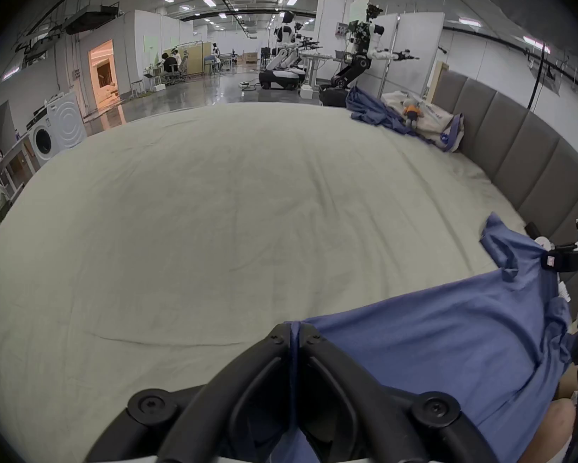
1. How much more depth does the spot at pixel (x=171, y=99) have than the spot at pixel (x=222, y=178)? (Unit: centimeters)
266 centimeters.
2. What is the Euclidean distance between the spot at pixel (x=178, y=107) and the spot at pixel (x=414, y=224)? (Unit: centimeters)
362 centimeters.
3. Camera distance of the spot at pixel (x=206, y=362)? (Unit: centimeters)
13 centimeters.
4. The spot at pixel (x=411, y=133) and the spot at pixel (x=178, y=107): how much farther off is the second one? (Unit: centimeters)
193 centimeters.
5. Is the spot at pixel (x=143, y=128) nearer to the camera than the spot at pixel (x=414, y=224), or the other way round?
The spot at pixel (x=414, y=224).
